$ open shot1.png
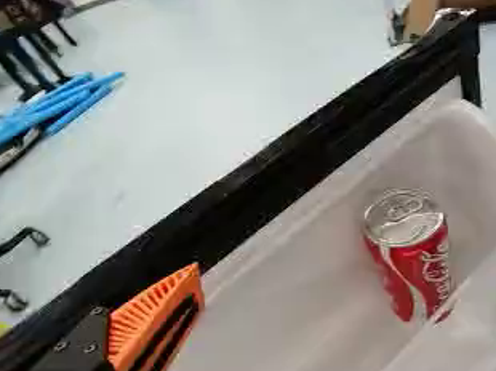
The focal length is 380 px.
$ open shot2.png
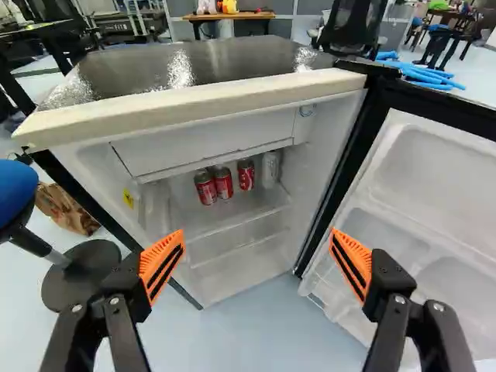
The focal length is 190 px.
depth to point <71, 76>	0.3 m
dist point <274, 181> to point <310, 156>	0.2 m
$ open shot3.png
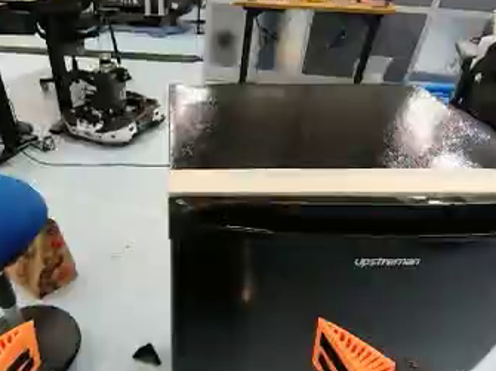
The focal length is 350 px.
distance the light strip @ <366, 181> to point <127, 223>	1.3 m
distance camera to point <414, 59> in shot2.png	3.2 m
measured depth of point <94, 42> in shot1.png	5.1 m
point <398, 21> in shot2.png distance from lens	2.5 m
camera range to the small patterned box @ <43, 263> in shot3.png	1.1 m
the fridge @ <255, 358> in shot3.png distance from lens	0.5 m
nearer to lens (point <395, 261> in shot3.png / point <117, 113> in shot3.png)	Point <395, 261> in shot3.png
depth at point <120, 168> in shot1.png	2.3 m
